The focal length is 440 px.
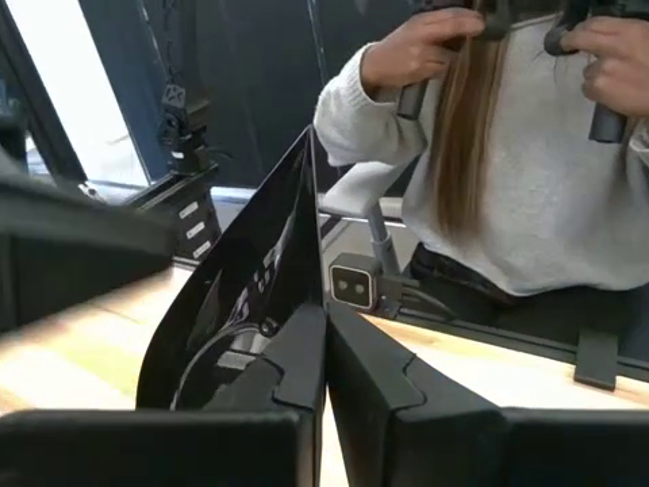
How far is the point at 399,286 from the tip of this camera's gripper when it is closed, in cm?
31.9

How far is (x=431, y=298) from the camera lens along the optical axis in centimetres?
42.2

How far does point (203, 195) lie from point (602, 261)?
2.183 feet

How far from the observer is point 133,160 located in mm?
3198

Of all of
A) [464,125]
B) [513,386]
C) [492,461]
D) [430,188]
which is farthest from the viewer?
[430,188]

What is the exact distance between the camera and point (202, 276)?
11.4 cm

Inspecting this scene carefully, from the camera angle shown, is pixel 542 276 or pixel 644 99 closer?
pixel 644 99

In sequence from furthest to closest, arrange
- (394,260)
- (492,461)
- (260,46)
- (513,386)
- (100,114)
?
(100,114) → (260,46) → (394,260) → (513,386) → (492,461)

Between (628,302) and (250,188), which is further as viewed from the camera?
(250,188)

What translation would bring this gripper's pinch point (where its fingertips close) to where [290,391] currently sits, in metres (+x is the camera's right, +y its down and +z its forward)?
(-0.005, 0.001, -0.047)

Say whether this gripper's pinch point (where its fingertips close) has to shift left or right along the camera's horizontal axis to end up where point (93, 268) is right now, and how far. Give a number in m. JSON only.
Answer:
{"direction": "left", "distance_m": 0.056}

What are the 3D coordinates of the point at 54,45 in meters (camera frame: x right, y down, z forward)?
(-1.879, -1.383, 2.882)

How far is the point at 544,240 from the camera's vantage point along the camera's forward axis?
0.70 metres

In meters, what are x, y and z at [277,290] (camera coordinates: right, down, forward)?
(-0.012, 0.012, 0.111)

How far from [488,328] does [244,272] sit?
1.126 ft

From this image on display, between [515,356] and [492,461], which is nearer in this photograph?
[492,461]

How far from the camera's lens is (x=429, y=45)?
496mm

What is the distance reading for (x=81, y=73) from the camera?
2.94 m

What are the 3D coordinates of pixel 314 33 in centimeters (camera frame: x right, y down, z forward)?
(-5.2, -98.3, 205.4)

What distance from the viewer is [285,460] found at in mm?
36

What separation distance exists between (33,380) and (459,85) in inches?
26.32

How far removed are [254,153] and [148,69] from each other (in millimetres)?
893

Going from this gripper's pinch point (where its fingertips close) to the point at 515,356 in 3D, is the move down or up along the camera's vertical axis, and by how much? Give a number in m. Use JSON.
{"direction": "down", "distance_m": 0.073}

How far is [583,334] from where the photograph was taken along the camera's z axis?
1.224ft

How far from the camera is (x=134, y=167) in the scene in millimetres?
3212

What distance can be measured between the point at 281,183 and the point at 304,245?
0.02m

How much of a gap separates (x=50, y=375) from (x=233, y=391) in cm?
47.4
